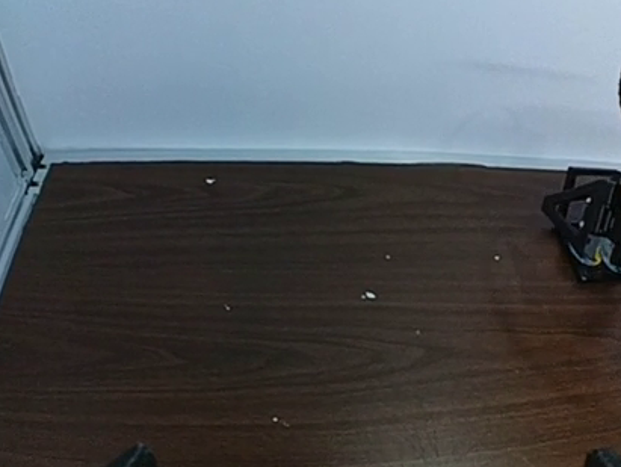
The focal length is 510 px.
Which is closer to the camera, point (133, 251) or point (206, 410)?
point (206, 410)

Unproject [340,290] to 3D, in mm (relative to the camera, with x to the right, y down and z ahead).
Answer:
(27, 52, 456)

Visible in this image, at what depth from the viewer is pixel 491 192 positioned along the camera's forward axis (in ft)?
1.778

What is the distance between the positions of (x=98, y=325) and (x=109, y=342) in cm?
2.0

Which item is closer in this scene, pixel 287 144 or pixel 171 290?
pixel 171 290

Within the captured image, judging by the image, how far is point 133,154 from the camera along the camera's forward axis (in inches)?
22.82

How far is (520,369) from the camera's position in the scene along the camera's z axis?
0.405 metres

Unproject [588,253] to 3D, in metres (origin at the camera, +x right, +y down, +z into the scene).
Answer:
(0.226, 0.017, 0.372)

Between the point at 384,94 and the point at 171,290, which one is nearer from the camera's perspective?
the point at 171,290

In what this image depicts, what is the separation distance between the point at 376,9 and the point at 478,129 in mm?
201

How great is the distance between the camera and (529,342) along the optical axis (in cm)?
42.1

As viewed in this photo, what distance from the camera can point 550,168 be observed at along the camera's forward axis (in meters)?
0.595

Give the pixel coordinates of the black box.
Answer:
(600, 272)

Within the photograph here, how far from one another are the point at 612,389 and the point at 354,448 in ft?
0.790

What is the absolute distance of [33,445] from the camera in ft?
1.152

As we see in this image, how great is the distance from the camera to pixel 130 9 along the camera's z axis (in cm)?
45.6

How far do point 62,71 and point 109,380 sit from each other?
337mm

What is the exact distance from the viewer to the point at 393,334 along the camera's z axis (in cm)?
42.8
